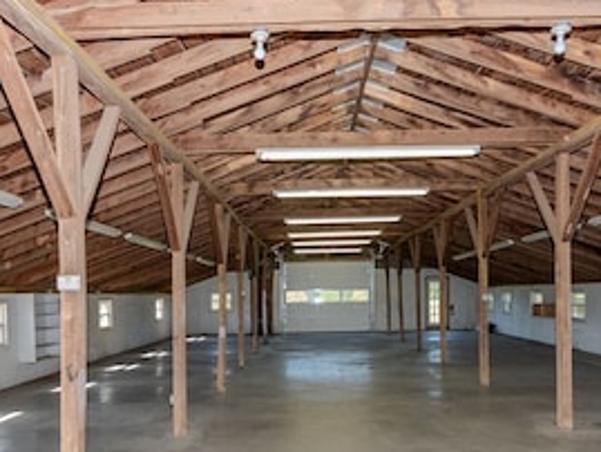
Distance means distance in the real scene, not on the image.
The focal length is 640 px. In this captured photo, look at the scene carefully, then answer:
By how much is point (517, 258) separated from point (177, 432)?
12.3 meters

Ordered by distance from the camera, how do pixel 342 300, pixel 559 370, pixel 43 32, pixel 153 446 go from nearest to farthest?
pixel 43 32 < pixel 153 446 < pixel 559 370 < pixel 342 300

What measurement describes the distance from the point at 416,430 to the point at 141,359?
9.17 m

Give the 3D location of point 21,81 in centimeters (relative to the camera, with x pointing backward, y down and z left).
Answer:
(-331, -77, 150)

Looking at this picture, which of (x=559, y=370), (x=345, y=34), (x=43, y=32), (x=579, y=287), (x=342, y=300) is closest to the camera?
(x=43, y=32)

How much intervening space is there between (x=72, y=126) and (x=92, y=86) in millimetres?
729

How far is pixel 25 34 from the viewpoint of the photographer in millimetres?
3672

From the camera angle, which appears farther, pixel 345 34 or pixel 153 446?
pixel 153 446

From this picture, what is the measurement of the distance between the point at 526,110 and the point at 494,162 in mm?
2117

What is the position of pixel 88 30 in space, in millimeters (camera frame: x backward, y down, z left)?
(-4015, -1241, 1366)

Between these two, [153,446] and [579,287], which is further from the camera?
[579,287]

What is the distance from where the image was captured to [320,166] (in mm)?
10530

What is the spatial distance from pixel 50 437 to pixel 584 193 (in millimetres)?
6323

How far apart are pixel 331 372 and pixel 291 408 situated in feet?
12.8

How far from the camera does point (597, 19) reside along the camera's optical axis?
4400 millimetres

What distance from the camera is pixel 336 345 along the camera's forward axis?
18586 millimetres

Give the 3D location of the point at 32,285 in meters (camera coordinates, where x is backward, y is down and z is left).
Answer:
(-10.92, 1.06, 4.81)

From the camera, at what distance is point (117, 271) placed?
1362cm

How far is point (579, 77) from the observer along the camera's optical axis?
6.27 meters

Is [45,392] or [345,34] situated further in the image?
[45,392]

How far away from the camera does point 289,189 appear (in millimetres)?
8983

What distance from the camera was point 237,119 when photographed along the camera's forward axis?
745cm

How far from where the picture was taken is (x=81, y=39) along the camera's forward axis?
4.09m
